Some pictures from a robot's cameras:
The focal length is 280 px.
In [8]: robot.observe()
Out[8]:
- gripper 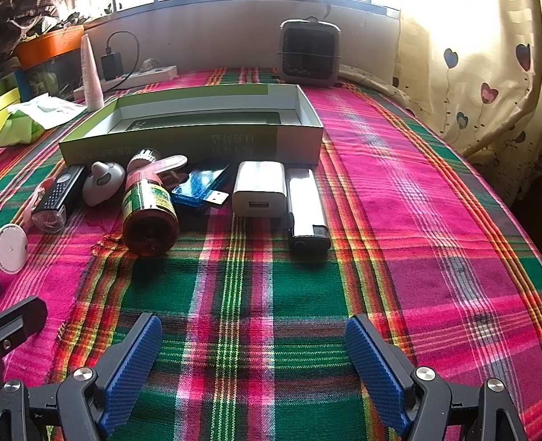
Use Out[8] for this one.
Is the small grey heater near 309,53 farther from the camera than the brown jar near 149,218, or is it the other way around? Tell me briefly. The small grey heater.
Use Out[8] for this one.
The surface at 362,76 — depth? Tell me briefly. 21.3 in or so.
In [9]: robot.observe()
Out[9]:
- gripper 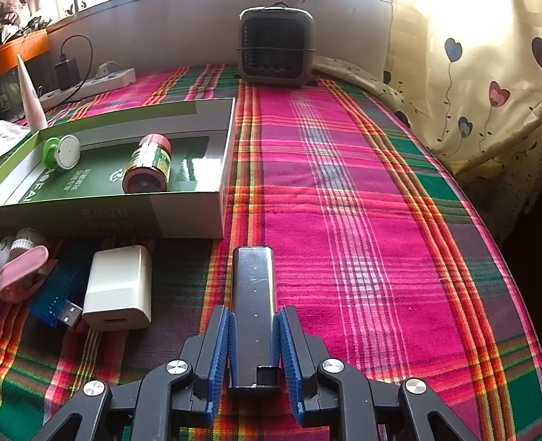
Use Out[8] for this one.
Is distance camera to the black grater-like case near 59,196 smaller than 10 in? Yep
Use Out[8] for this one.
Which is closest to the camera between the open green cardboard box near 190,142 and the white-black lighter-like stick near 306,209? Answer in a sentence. The white-black lighter-like stick is closer to the camera.
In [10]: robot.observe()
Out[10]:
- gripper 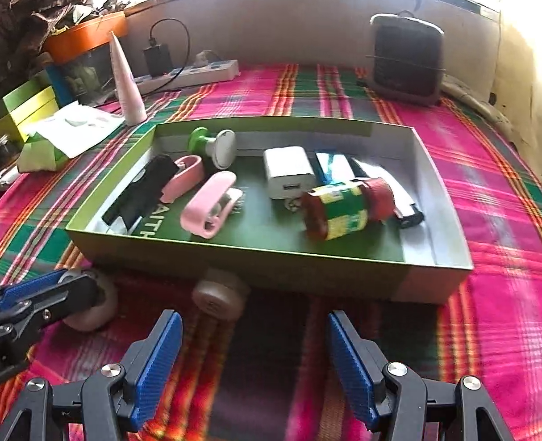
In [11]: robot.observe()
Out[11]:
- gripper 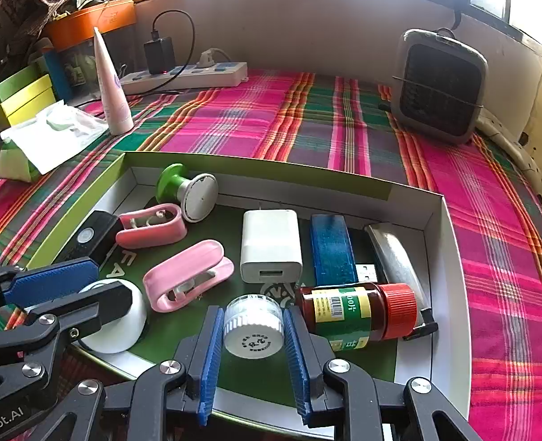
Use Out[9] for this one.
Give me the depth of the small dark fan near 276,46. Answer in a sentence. The small dark fan near 276,46 sits about 13.9 in away.
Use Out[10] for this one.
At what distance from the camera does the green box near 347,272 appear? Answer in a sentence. It's roughly 4.8 in from the lens.
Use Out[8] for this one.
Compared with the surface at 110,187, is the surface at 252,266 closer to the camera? Yep
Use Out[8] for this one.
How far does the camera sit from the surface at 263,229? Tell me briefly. 6.6 in.
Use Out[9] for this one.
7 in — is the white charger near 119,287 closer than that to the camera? Yep
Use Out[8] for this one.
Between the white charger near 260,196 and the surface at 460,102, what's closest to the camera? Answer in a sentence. That would be the white charger near 260,196.
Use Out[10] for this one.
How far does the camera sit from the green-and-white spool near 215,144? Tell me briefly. Depth: 8.2 in.
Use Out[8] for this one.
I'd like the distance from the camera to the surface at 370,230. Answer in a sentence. Its depth is about 6.8 in.
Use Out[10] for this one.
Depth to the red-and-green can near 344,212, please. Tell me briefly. About 5.9 in.
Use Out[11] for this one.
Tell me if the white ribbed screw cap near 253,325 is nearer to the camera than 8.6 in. Yep
